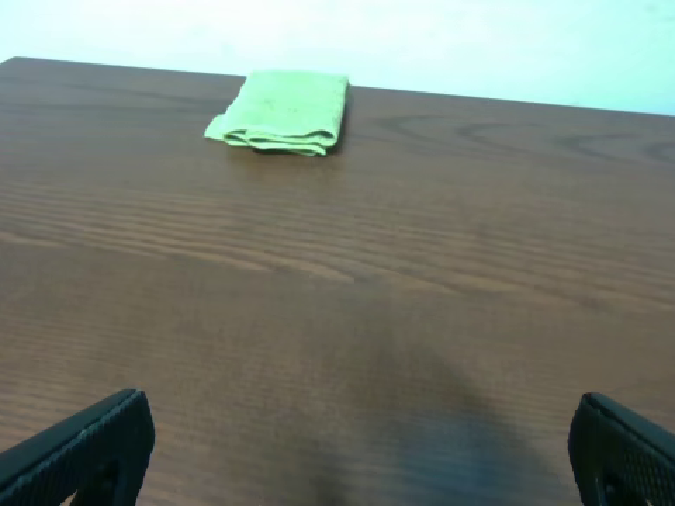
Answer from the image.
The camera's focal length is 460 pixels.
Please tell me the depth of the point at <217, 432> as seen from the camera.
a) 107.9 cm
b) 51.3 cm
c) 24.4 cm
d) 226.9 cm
c)
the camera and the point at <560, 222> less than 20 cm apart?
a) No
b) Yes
a)
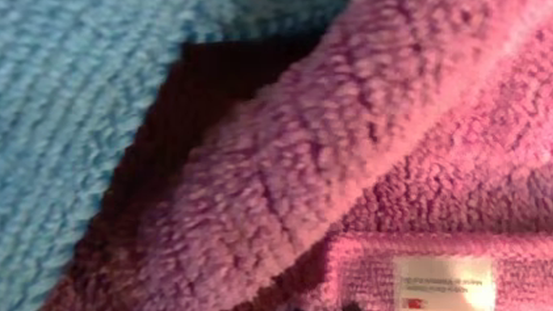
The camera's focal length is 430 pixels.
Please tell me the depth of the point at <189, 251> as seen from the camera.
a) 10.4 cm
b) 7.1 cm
b)
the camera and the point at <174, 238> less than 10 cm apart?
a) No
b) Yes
b)
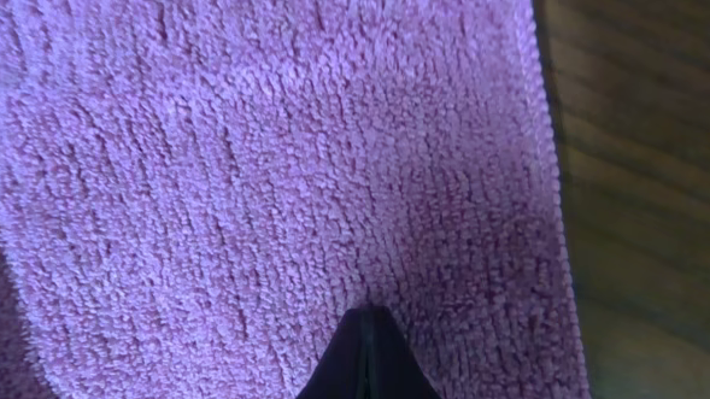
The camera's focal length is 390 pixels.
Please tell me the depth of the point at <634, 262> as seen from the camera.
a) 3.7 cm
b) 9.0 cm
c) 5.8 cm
b)
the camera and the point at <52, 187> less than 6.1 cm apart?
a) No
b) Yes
a)
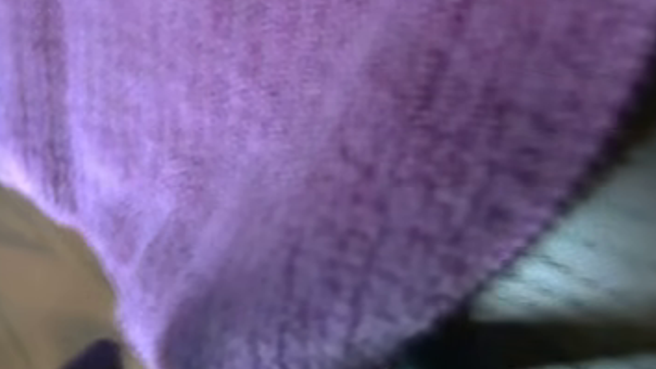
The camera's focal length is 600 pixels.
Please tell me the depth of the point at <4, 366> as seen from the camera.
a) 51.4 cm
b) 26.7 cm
b)
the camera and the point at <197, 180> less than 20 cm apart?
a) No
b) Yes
b)
